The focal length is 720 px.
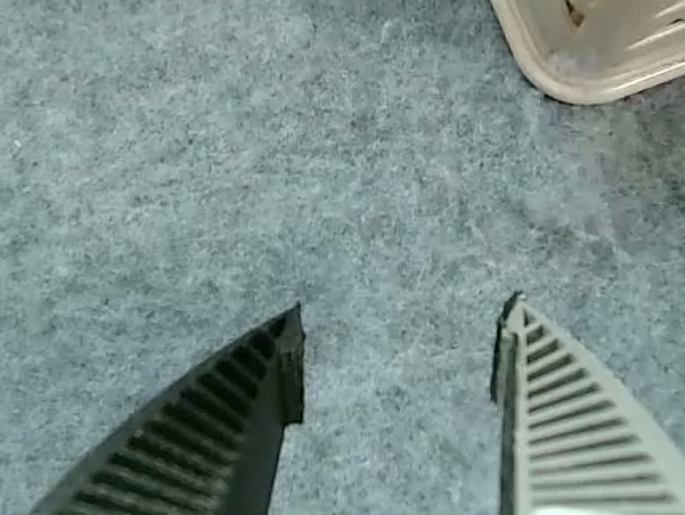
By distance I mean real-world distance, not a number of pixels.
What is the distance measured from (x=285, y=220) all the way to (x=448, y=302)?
4.4 centimetres

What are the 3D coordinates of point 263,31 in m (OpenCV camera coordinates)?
(-0.020, -0.058, 0.184)

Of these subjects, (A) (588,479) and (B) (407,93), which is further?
(B) (407,93)

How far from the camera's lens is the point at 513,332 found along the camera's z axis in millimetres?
113

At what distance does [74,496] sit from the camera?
8.8 centimetres

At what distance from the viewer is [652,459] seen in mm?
83

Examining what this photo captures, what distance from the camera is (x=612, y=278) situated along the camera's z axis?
0.553 feet

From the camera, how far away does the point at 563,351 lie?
106 millimetres

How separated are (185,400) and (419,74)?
0.106 meters

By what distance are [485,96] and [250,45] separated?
0.061m

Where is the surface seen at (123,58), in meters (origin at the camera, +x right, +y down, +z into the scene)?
(-0.057, -0.052, 0.186)

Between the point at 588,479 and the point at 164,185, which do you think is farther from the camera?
the point at 164,185

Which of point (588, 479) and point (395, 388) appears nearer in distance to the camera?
point (588, 479)

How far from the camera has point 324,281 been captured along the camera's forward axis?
0.174 meters

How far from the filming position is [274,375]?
120mm

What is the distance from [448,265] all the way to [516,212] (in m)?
0.021

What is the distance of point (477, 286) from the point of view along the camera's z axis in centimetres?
17.1

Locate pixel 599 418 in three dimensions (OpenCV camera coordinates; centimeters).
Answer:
(3.2, 2.0, 9.1)

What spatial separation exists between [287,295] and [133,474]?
0.085 m

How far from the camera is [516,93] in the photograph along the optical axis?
0.176 metres
